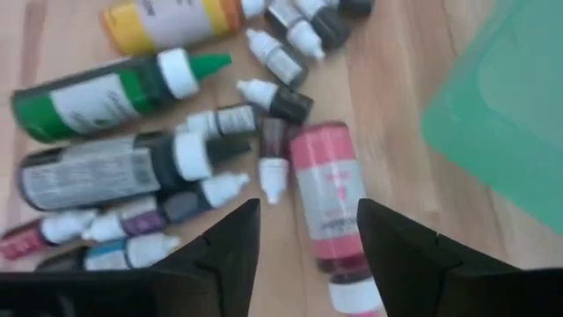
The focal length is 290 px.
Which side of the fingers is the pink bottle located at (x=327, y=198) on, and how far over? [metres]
0.012 metres to the right

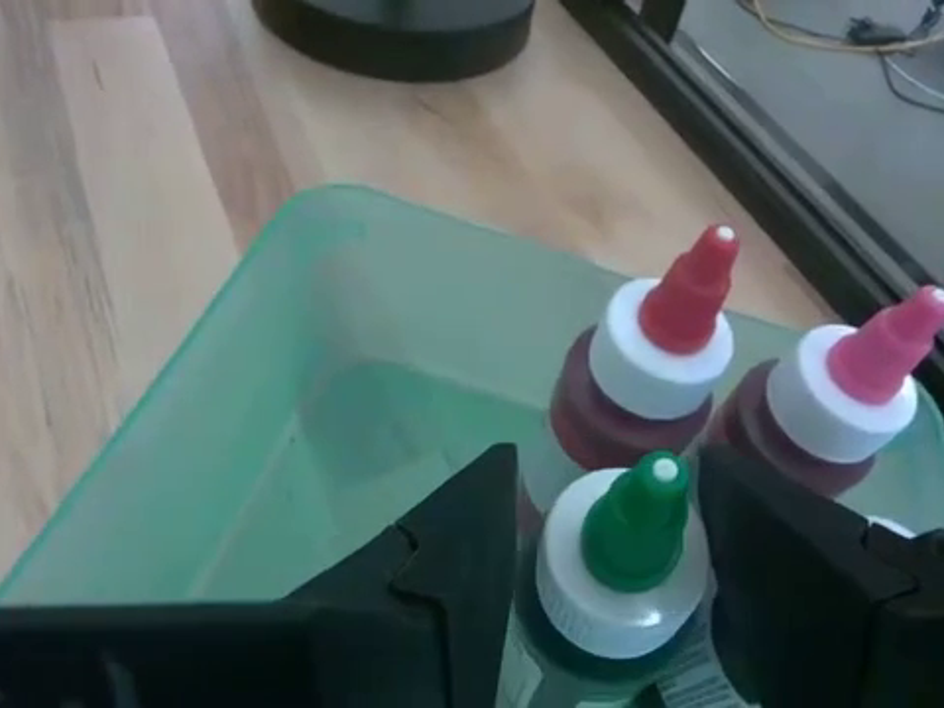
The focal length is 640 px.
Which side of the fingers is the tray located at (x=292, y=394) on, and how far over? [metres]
0.091 metres to the left

